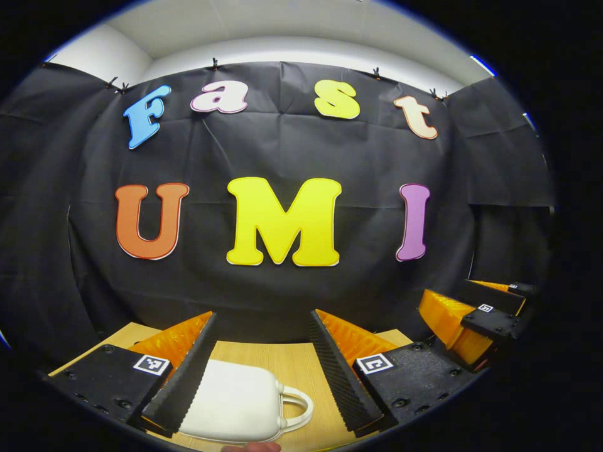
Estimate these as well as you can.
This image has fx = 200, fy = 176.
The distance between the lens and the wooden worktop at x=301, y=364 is 0.476 m.
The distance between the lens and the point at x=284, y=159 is 0.581 m.
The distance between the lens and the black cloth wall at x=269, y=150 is 0.575 m.
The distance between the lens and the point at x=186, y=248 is 0.534 m.
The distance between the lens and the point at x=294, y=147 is 0.589 m.
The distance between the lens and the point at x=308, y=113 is 0.606 m.
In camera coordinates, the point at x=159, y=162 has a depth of 0.518 m.
